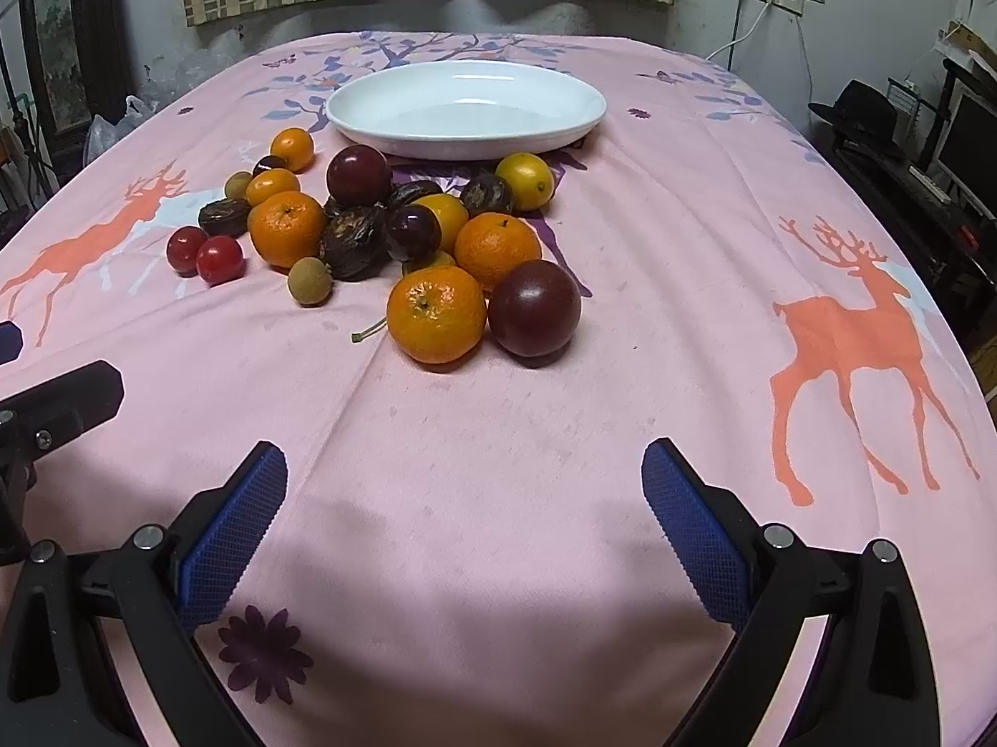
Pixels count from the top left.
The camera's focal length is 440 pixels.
The estimated width of the big orange seen at [436, 312] is 4.2cm.
Looking at the pink deer-print cloth and the big orange seen at [436, 312], the camera sits closer to the pink deer-print cloth.
From where the picture was taken, the white oval plate is about 40.5cm away.
